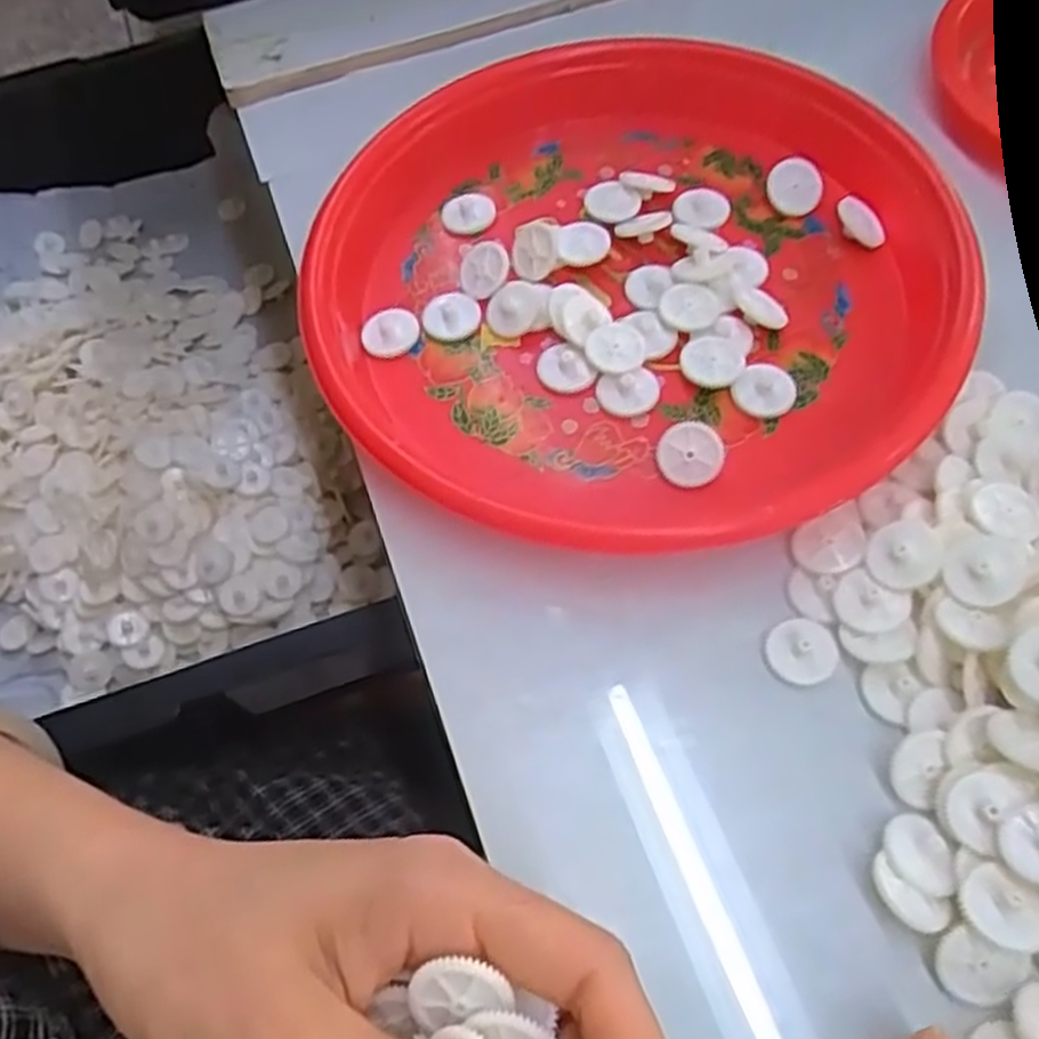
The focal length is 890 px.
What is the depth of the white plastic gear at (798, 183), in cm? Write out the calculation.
Edges: (794, 156), (795, 217)
Physical size ≈ 2.5 cm
Apparent size = √((795 - 794)² + (217 - 156)²) = 61 px
Distance from the camera = focal length · physical size / apparent size = 890 · 2.5 / 61 = 36.5 cm
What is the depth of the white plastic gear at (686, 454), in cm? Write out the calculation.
Edges: (655, 454), (725, 454)
Physical size ≈ 2.4 cm
Apparent size = 725 - 655 = 70 px
Distance from the camera = focal length · physical size / apparent size = 890 · 2.4 / 70 = 30.5 cm
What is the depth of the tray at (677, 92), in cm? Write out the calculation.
Edges: (298, 293), (984, 293)
Physical size ≈ 25.5 cm
Apparent size = 984 - 298 = 686 px
Distance from the camera = focal length · physical size / apparent size = 890 · 25.5 / 686 = 33.1 cm
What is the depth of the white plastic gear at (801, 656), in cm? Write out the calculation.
Edges: (763, 652), (839, 652)
Physical size ≈ 2.3 cm
Apparent size = 839 - 763 = 76 px
Distance from the camera = focal length · physical size / apparent size = 890 · 2.3 / 76 = 26.9 cm
